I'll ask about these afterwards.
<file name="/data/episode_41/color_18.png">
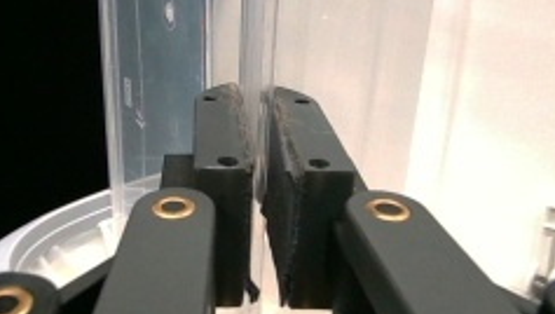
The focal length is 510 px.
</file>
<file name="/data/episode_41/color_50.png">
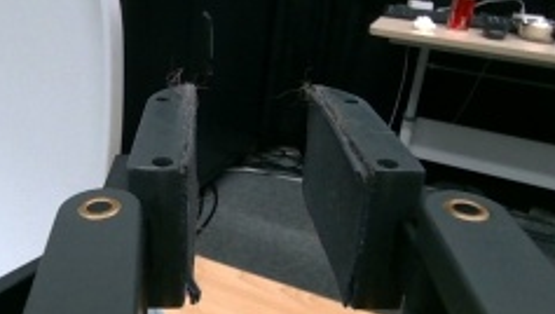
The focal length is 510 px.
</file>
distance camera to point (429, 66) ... 176 cm
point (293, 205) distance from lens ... 191 cm
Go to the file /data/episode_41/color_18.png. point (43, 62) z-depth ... 102 cm
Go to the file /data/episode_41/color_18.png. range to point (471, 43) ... 19 cm
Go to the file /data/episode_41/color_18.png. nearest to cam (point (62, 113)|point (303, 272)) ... Point (303, 272)
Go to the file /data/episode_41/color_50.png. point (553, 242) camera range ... 190 cm
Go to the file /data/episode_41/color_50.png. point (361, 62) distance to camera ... 199 cm
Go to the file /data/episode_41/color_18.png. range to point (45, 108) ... 105 cm
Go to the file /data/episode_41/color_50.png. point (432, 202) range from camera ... 8 cm
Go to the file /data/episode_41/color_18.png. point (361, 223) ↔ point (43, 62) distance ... 109 cm
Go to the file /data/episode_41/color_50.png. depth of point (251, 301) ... 51 cm
